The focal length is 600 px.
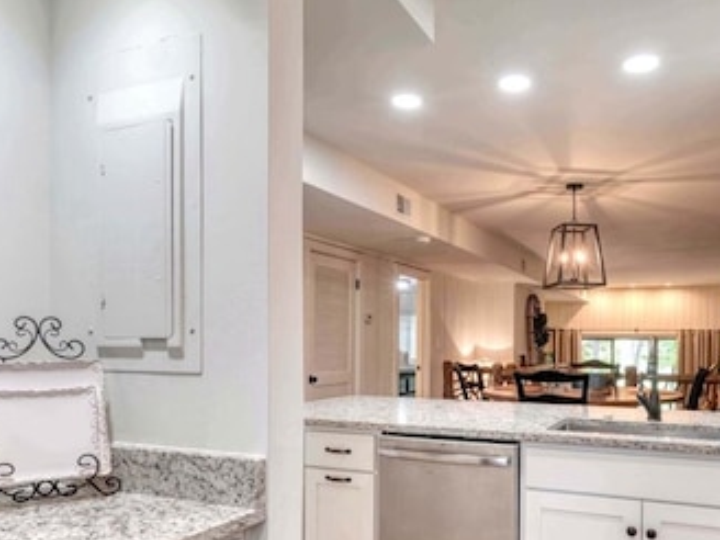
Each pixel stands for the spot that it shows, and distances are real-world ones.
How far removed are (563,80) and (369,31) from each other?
958mm

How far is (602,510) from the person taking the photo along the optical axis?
1938 millimetres

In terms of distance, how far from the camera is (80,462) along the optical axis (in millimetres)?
1402

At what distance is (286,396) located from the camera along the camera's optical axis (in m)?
1.33

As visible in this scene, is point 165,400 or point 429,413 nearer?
point 165,400

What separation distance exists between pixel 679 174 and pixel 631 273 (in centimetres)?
532

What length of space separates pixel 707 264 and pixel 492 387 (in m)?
3.66

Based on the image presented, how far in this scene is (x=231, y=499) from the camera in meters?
1.28

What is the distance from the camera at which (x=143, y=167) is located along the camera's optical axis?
1.51 m

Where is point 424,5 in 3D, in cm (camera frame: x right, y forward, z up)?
(23, 207, 85)

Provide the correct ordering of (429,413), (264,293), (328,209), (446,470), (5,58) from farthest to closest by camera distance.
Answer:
(328,209), (429,413), (446,470), (5,58), (264,293)

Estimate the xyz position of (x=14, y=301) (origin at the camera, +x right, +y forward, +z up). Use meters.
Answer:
(-0.79, 1.57, -0.09)

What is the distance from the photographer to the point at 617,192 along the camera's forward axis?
4.26 metres

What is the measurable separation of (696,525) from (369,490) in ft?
4.18

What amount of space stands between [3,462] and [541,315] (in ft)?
29.3

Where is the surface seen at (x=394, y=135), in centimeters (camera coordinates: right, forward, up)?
(21, 337, 71)

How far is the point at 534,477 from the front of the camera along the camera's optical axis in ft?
6.85

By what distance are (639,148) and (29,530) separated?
3327mm

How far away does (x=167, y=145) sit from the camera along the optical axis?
1.47 m

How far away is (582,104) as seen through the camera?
111 inches

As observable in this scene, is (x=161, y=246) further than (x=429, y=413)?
No

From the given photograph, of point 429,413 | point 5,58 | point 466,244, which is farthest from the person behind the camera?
point 466,244

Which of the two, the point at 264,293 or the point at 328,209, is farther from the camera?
the point at 328,209
